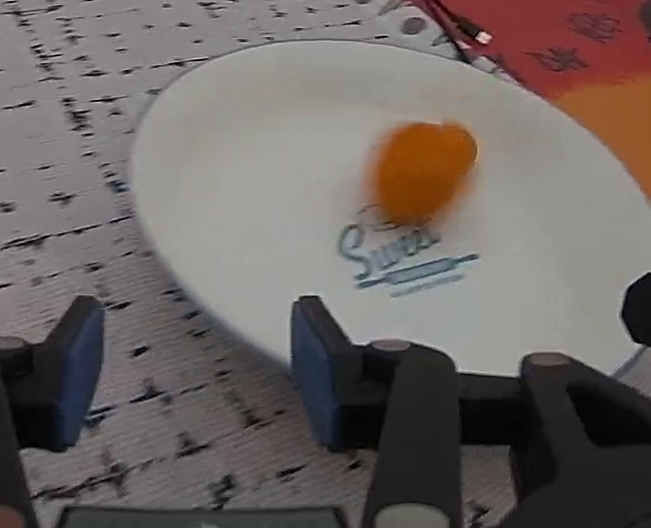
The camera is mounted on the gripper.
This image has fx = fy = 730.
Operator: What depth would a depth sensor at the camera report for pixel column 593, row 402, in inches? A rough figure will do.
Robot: 4 inches
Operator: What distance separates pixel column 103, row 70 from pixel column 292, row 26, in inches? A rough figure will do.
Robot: 5 inches
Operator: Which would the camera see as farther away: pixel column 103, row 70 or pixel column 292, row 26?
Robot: pixel column 292, row 26
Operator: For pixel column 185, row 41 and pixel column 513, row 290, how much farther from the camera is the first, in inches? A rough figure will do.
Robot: 4 inches
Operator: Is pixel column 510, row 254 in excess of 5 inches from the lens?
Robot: yes
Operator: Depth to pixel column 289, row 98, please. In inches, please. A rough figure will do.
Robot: 12 inches
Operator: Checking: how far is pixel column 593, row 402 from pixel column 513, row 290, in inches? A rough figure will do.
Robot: 7 inches
